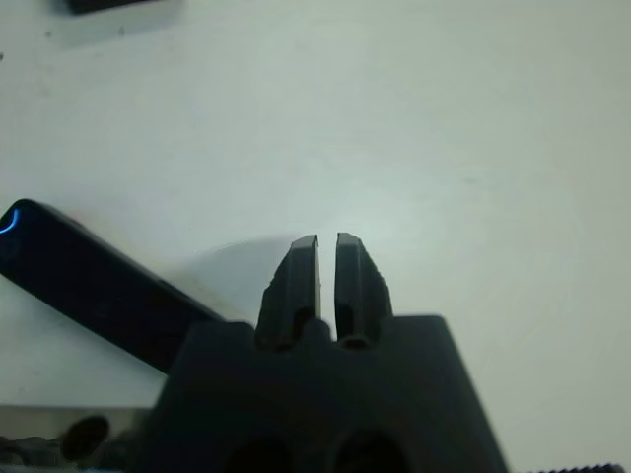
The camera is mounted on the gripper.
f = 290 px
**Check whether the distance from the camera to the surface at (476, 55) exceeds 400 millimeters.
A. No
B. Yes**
A

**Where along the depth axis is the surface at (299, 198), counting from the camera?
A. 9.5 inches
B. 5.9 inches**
B

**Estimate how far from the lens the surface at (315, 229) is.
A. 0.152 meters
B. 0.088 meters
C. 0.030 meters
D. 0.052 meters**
A

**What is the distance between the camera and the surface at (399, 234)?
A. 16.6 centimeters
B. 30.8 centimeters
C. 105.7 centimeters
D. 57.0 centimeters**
A

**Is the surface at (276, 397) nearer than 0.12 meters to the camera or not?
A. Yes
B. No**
A

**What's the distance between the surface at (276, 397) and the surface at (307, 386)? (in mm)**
5 millimeters

